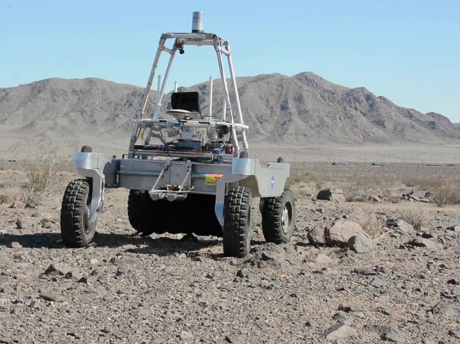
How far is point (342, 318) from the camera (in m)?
6.99
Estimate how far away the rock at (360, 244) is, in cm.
1122.7
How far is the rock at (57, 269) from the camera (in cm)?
858.6
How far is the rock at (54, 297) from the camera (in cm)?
734.0
